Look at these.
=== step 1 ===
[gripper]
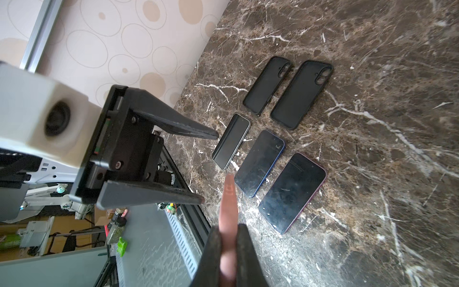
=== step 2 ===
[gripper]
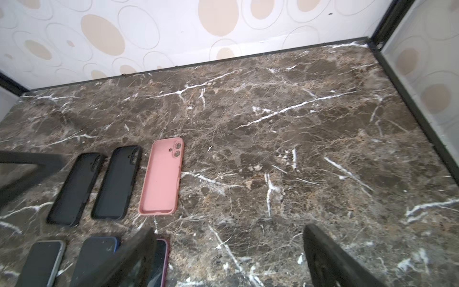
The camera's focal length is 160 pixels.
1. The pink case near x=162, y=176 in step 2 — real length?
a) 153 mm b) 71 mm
a)
